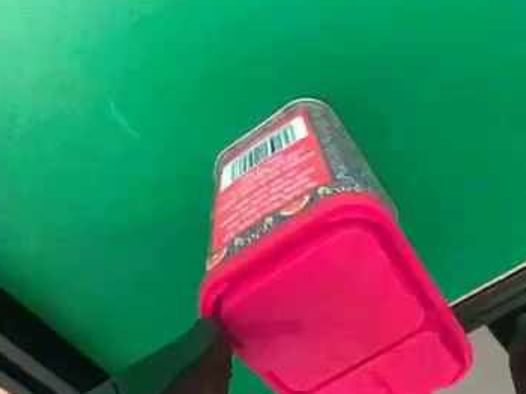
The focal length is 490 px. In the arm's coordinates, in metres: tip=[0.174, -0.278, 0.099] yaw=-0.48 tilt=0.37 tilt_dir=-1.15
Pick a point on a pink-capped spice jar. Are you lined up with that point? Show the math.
Pink-capped spice jar: pixel (325, 298)
Going straight down, the gripper lands at: (368, 340)
Gap right in the picture ≈ -0.009 m
Gap up in the picture ≈ 0.012 m
Picture right, in the arm's axes = (cos(yaw), sin(yaw)) = (cos(-0.48), sin(-0.48)) = (0.887, -0.462)
Picture up, in the arm's axes = (-sin(yaw), cos(yaw)) = (0.462, 0.887)
Move = gap right × picture right + gap up × picture up = -0.009 × (0.887, -0.462) + 0.012 × (0.462, 0.887) = (-0.002, 0.015) m
Goal = tip + move = (0.174, -0.278) + (-0.002, 0.015) = (0.172, -0.263) m
Length of the move = √((-0.002)² + 0.015²) = 0.015 m
Lined up (within 0.02 m)? 0.015 < 0.02, so yes
